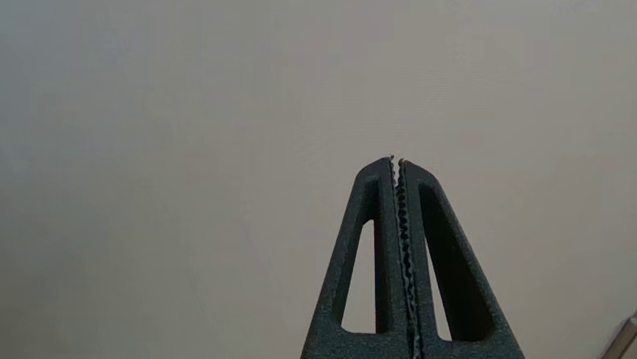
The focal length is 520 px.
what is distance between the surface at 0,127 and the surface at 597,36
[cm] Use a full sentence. The surface at 597,36 lies at a distance from the surface at 0,127 of about 61.7 cm.
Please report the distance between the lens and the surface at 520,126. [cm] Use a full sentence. Measured from the camera, the surface at 520,126 is 51.6 cm away.
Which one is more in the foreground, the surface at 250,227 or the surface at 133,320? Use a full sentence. Between the surface at 250,227 and the surface at 133,320, the lens is nearest to the surface at 250,227.
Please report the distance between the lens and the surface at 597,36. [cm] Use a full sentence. Measured from the camera, the surface at 597,36 is 45.8 cm away.
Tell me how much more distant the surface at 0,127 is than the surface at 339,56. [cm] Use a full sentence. Depth-wise, the surface at 0,127 exceeds the surface at 339,56 by 9.1 cm.
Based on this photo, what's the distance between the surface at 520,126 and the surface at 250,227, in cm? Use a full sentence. As the crow flies, the surface at 520,126 to the surface at 250,227 is 32.4 cm.
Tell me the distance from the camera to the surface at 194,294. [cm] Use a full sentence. From the lens, the surface at 194,294 is about 70.6 cm away.
